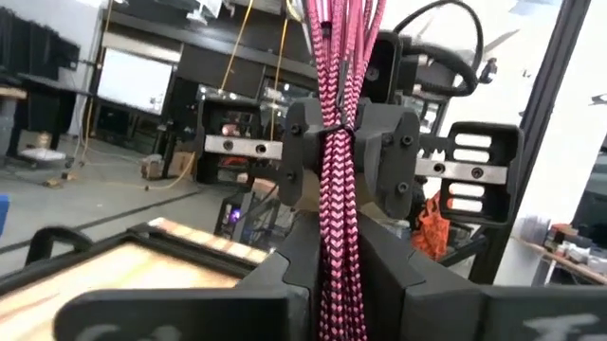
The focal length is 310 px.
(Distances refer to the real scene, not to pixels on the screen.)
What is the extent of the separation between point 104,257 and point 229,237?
1.914m

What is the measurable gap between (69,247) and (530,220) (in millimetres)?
4137

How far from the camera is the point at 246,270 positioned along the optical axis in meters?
0.656

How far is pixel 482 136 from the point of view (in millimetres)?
177

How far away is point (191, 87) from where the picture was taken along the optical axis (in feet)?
15.043

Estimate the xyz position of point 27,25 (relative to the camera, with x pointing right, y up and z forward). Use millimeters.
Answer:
(-2628, 1402, 2874)

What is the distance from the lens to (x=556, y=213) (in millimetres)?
3404

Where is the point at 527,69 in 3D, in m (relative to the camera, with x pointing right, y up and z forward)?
(2.698, 1.270, 3.705)

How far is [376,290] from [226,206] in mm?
2610

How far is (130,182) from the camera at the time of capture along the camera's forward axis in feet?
11.787

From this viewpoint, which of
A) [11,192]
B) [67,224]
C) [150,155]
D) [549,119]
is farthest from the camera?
[150,155]

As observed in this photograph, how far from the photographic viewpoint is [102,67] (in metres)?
4.423

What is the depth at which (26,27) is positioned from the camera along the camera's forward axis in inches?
112.79

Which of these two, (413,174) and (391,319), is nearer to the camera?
(391,319)

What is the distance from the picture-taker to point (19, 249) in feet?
5.818

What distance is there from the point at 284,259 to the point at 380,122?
0.342 feet

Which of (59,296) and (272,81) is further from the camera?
(272,81)
